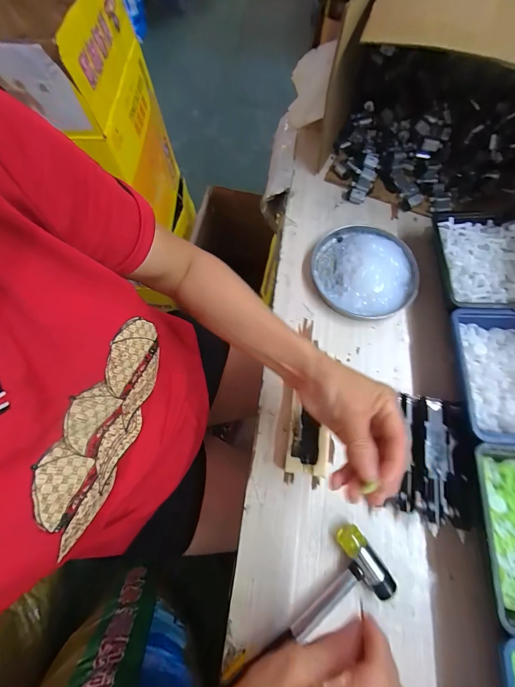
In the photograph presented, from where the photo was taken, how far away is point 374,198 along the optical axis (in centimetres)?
45.2

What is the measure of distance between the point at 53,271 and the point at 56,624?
1.17 metres

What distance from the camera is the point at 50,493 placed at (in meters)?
0.23

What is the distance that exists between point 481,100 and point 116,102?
56.0 centimetres

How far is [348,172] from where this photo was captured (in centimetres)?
45.3

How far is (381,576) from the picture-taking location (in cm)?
30.3

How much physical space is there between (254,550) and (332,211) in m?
0.46

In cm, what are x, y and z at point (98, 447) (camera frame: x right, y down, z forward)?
(-12.4, 8.0, 26.0)

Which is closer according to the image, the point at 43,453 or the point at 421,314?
the point at 43,453

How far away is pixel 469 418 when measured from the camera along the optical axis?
312 millimetres

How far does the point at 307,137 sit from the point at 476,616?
0.68 meters

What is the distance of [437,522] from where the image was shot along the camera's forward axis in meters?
0.31

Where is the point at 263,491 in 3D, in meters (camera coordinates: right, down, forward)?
(0.010, 0.159, 0.353)

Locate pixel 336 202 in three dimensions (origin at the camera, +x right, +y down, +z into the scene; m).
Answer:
(0.130, -0.230, 0.458)

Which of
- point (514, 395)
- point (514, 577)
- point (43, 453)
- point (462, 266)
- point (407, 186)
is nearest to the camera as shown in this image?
point (43, 453)

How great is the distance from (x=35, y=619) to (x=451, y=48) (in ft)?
3.94

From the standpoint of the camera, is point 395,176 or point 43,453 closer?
point 43,453

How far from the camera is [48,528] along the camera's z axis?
0.23 metres

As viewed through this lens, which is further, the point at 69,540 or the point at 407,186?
the point at 407,186

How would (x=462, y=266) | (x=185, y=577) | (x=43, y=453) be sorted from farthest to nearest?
(x=185, y=577) > (x=462, y=266) > (x=43, y=453)

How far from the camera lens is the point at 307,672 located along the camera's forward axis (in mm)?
204

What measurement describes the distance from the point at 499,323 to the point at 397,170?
0.28 meters

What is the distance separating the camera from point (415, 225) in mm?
443
